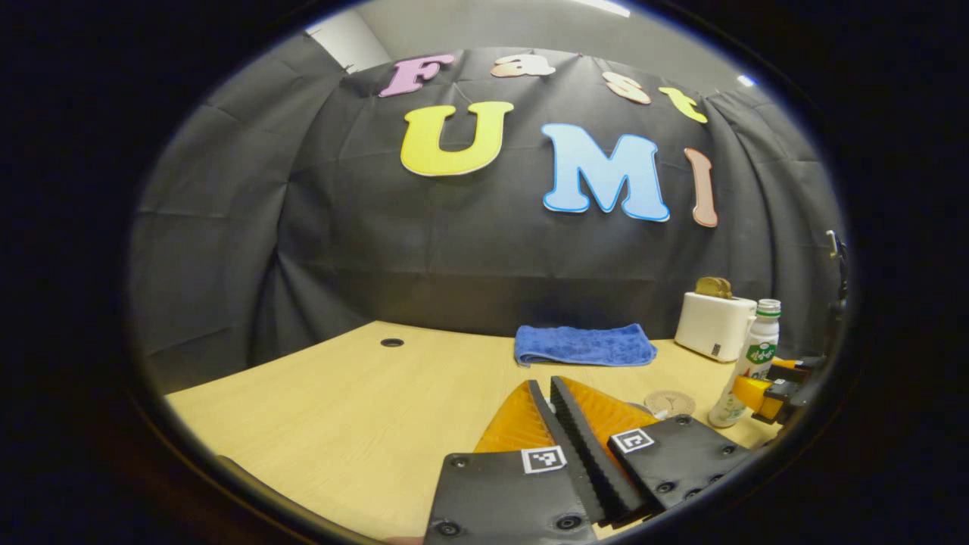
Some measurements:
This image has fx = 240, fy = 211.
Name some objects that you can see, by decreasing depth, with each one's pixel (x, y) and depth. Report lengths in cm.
1. yellow letter U: [421, 154], 63.4 cm
2. blue letter M: [577, 155], 60.0 cm
3. blue towel: [629, 345], 48.9 cm

